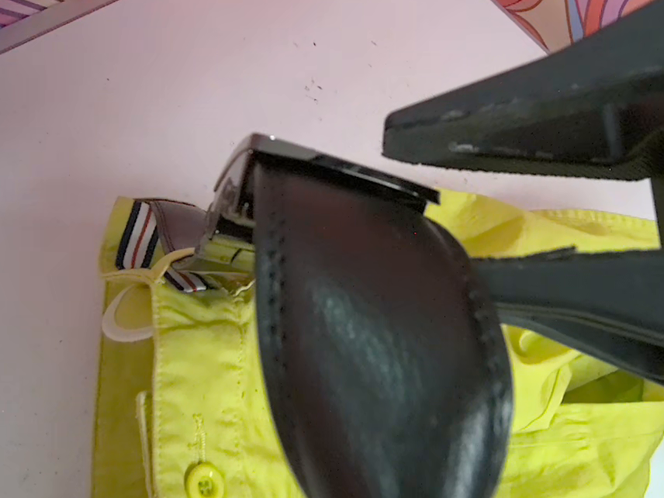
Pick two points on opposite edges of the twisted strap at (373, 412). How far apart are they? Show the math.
Real size ≈ 3.5 cm
Endpoints: (274, 426), (512, 394)
Size in pixels = √((512 − 274)² + (426 − 394)²) = 240 px
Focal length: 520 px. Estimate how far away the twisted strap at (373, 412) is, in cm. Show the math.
Distance from the camera = focal length × real size / size in pixels = 520 × 3.5 / 240 = 7.6 cm
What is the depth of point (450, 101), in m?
0.099
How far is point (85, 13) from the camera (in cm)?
50.5
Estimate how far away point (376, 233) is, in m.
0.093
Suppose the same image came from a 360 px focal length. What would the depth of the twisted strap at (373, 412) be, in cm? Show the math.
Distance from the camera = focal length × real size / size in pixels = 360 × 3.5 / 240 = 5.2 cm
